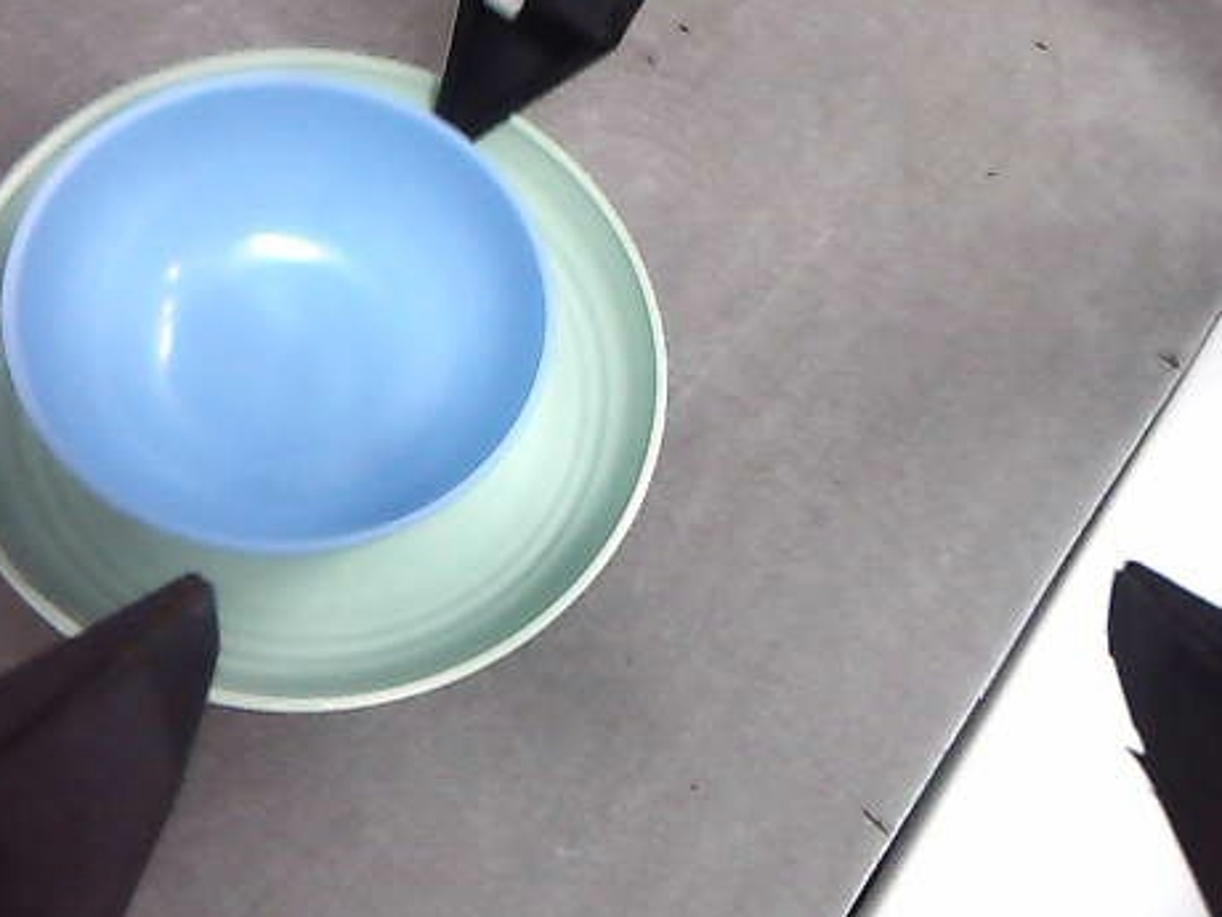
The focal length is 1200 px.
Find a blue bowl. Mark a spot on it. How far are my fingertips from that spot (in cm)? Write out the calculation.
Where the fingertips would meet: pixel (677, 602), depth ≈ 12.3 cm
Blue bowl: pixel (272, 296), depth ≈ 36.8 cm
Ahead = object depth - fingertip depth = 36.8 - 12.3 = 24.5 cm
Right of the fingertips ≈ -12.2 cm
Down from the fingertips ≈ -3.5 cm
Straight-line distance = sqrt(ahead^2 + right^2 + down^2) = sqrt(24.5^2 + (-12.2)^2 + (-3.5)^2) = 27.6 cm
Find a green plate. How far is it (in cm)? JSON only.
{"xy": [373, 623], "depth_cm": 37.9}
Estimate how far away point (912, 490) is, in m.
0.445
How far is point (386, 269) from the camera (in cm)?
37.8
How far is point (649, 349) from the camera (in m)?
0.420
